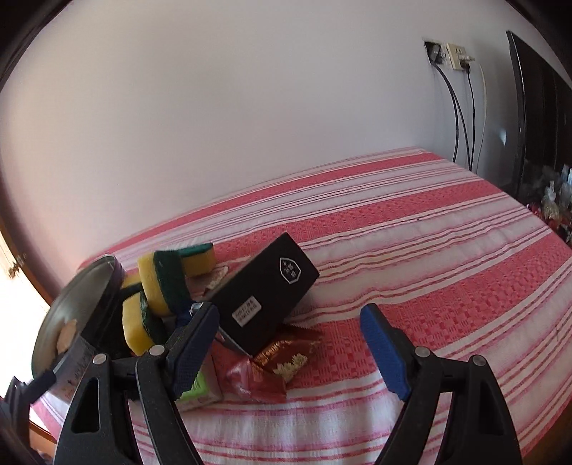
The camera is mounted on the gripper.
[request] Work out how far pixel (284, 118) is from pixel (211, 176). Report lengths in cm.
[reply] 22.2 cm.
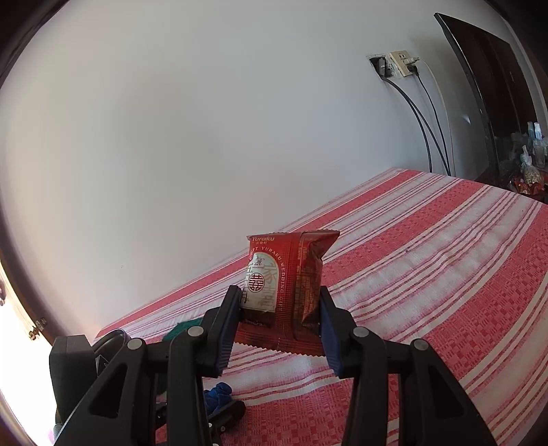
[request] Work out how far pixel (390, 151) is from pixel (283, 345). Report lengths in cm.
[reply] 56.5 cm.
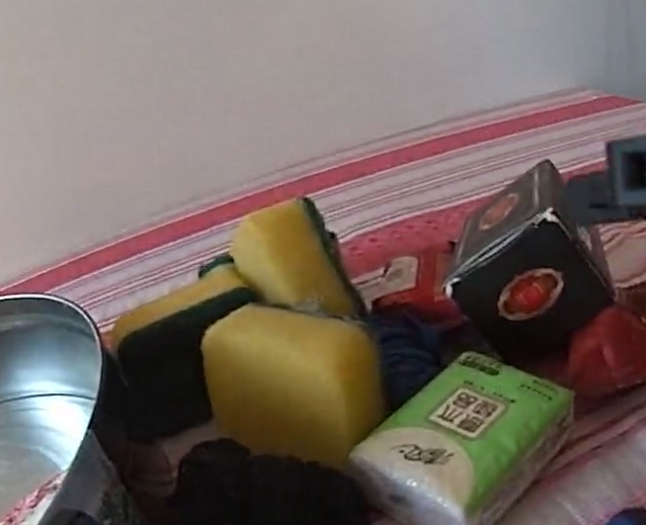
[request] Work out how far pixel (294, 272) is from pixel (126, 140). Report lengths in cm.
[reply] 37.4 cm.
